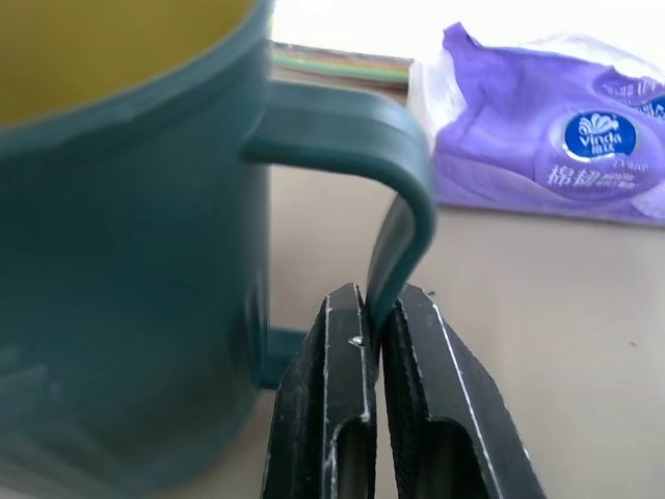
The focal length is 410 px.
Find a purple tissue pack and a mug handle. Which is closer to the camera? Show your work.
Purple tissue pack: pixel (557, 134), depth ~ 16.1 cm
Mug handle: pixel (336, 130), depth ~ 6.2 cm
Compare the depths: 6.2 < 16.1
Answer: mug handle
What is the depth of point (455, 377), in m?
0.06
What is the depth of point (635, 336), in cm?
14.2
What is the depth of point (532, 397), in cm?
12.5
